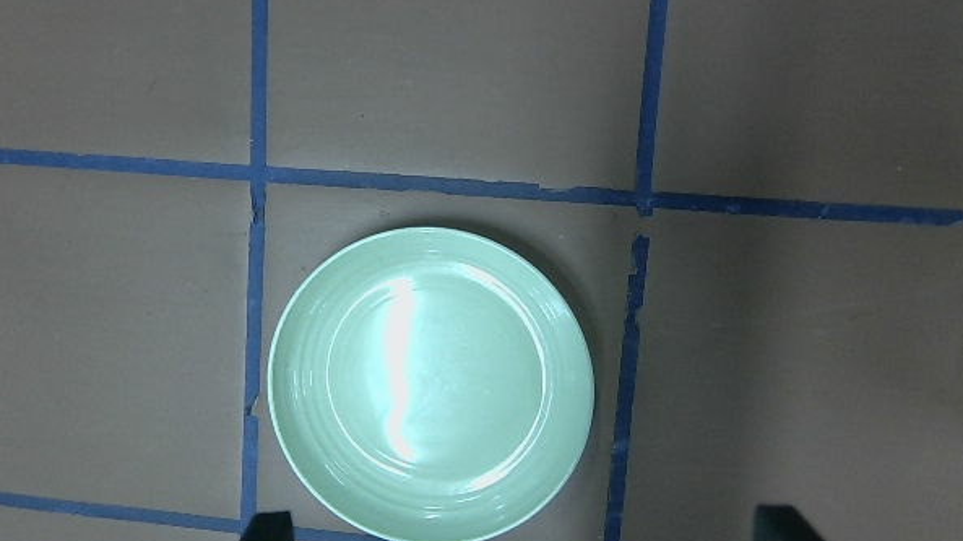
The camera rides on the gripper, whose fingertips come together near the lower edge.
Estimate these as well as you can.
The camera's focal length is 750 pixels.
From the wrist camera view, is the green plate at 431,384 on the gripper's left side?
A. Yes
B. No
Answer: A. Yes
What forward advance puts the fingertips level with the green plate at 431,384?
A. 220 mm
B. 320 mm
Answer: B. 320 mm
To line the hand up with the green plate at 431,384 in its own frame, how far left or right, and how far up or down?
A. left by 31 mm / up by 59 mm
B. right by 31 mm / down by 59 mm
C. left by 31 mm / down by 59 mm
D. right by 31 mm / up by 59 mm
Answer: C. left by 31 mm / down by 59 mm
